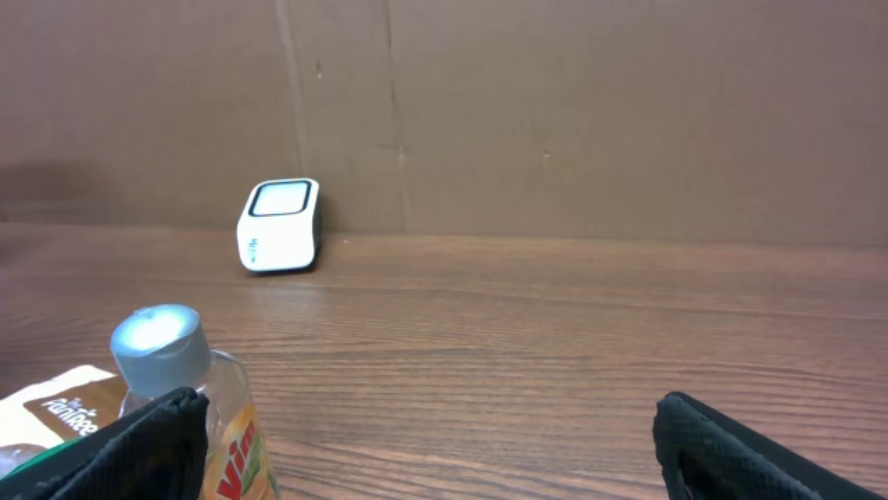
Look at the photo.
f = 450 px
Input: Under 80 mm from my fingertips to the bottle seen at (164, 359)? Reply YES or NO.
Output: NO.
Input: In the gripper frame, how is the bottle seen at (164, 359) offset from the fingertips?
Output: Left: 103 mm, down: 36 mm and forward: 62 mm.
